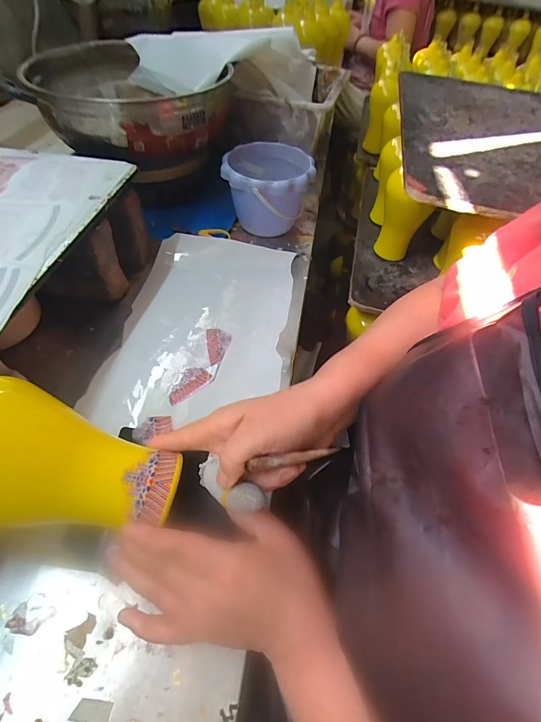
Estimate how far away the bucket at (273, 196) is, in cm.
64.2
